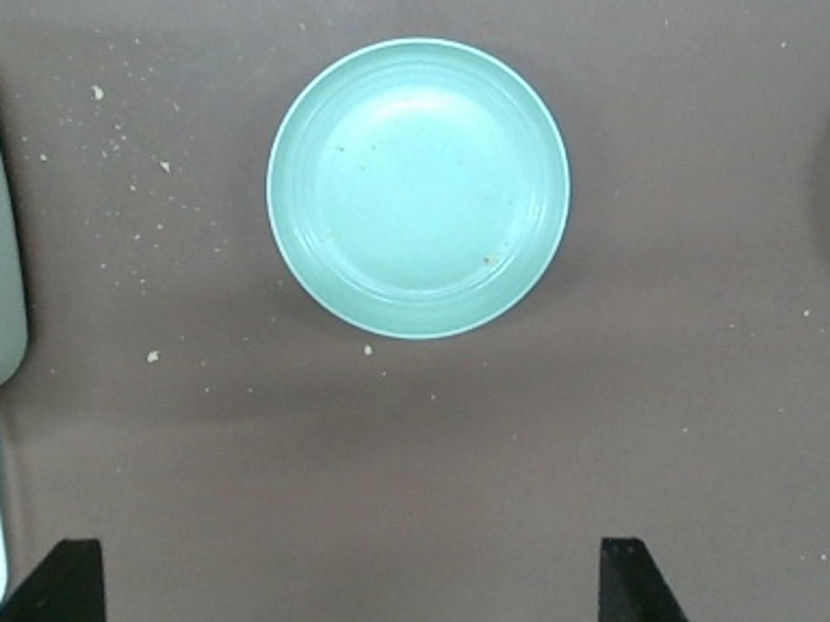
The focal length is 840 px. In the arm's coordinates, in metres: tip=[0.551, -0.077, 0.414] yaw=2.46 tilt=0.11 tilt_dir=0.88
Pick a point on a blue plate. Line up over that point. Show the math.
Blue plate: pixel (417, 176)
Spot straight below the gripper: (393, 212)
Gap right in the picture ≈ 0.017 m
Gap up in the picture ≈ 0.024 m
Picture right, in the arm's axes = (cos(yaw), sin(yaw)) = (cos(2.46), sin(2.46)) = (-0.777, 0.630)
Picture up, in the arm's axes = (-sin(yaw), cos(yaw)) = (-0.630, -0.777)
Move = gap right × picture right + gap up × picture up = 0.017 × (-0.777, 0.630) + 0.024 × (-0.630, -0.777) = (-0.028, -0.008) m
Goal = tip + move = (0.551, -0.077) + (-0.028, -0.008) = (0.523, -0.085) m
Distance to move = √((-0.028)² + (-0.008)²) = 0.029 m
Lined up before moving (within 0.02 m)? 0.029 ≥ 0.02, so no
